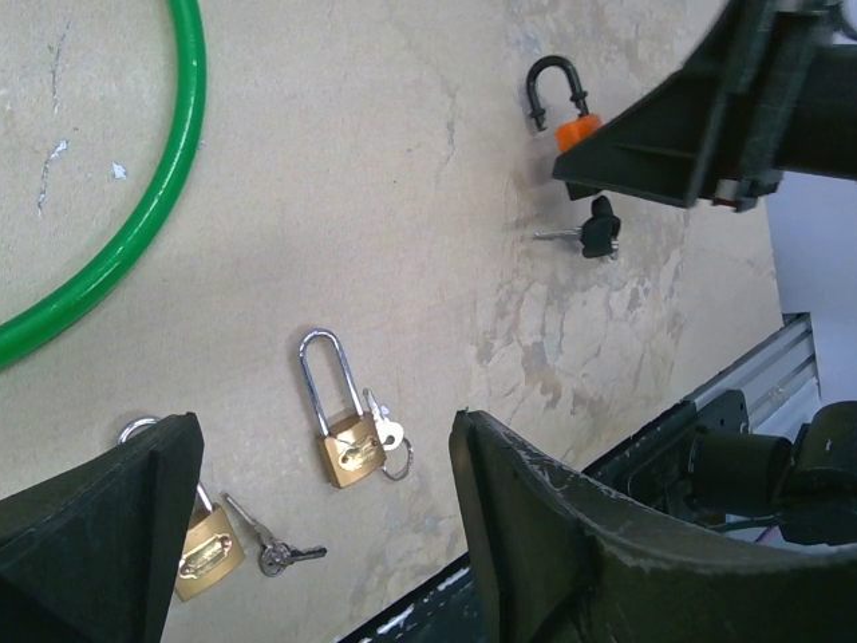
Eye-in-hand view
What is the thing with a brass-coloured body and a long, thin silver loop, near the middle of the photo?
A padlock
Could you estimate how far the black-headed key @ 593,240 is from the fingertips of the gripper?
293 millimetres
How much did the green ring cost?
The photo can't show what the green ring cost.
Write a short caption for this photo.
Padlocks and keys lie on a worn, pale surface beside a curved green tube, with dark robot gripper parts in view.
